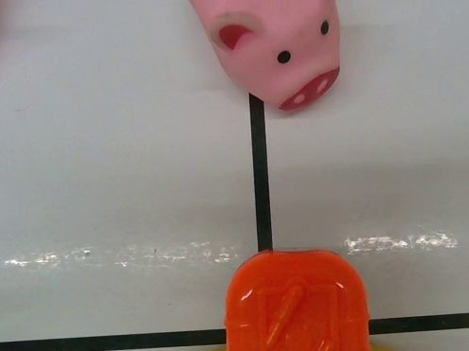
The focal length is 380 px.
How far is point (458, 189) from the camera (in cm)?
10.1
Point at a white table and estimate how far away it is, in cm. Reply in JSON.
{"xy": [458, 187], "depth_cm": 10.1}
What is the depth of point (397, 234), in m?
0.101
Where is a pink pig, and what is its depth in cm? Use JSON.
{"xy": [273, 41], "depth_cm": 8.0}
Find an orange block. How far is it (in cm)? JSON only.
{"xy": [298, 329], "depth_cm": 6.7}
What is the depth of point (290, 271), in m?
0.068
